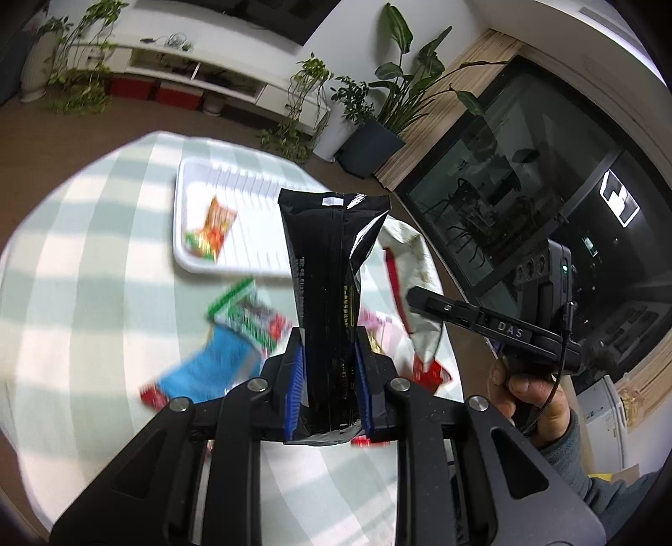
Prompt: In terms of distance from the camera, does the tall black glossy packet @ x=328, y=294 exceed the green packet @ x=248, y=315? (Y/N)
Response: N

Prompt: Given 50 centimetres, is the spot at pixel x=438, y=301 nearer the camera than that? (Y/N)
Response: Y

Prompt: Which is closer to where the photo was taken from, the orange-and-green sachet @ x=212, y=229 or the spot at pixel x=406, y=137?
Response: orange-and-green sachet @ x=212, y=229

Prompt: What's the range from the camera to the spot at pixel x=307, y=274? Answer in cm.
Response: 10.8

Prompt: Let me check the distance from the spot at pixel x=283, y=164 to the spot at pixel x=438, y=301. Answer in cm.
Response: 46.6

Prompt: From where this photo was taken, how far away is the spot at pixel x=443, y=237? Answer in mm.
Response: 2839

